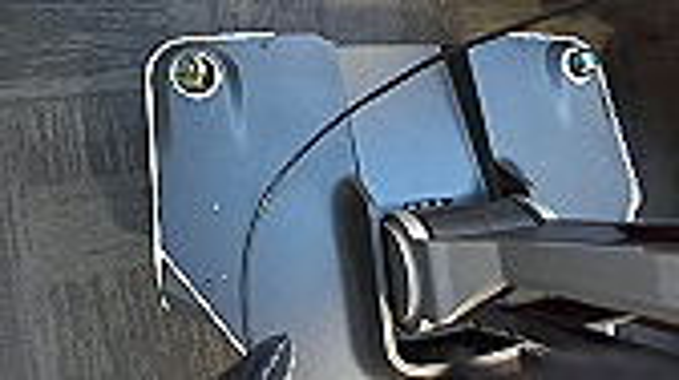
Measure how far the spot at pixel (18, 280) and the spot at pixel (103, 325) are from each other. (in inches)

5.9 inches

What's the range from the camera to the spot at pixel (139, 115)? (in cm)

65.1 centimeters

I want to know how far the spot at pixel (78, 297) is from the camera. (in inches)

24.3 inches

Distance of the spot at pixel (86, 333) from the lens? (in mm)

620 millimeters

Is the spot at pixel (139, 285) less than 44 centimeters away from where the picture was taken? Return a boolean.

False

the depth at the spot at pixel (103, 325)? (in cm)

62.6 centimeters

